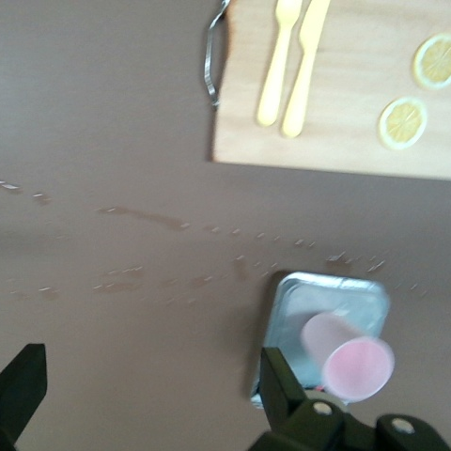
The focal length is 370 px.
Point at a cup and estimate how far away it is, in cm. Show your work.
Location: (356, 362)
Edges: (300, 335), (385, 384)
Size in pixels = √((385 − 300)² + (384 − 335)²) = 98 px
Physical size ≈ 10.7 cm
Depth = focal length × physical size / size in pixels = 370 × 10.7 / 98 = 40.4 cm
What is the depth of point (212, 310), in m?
0.492
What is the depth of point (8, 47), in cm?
39.2
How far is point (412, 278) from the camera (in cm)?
50.6
